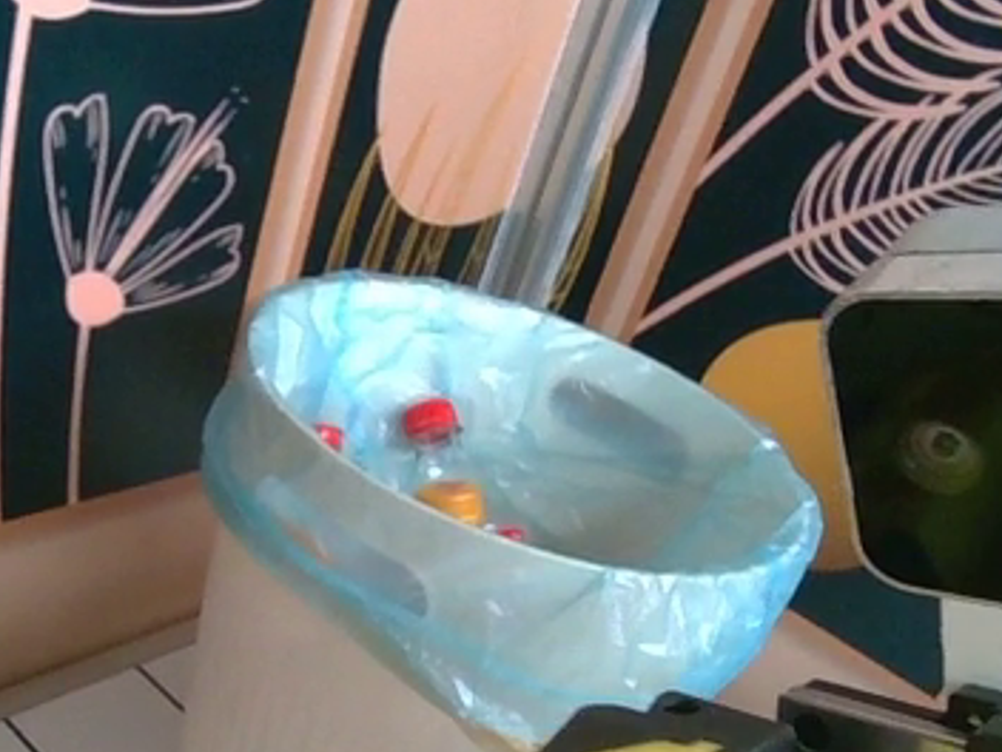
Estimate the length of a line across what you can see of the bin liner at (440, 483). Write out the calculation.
Actual span: about 23.8 cm
Endpoints: (231, 379), (761, 644)
Span in pixels = sqrt((761 - 231)^2 + (644 - 379)^2) = 593 px
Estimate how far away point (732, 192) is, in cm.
77.6
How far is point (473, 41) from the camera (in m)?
0.717
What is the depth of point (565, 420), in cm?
61.9
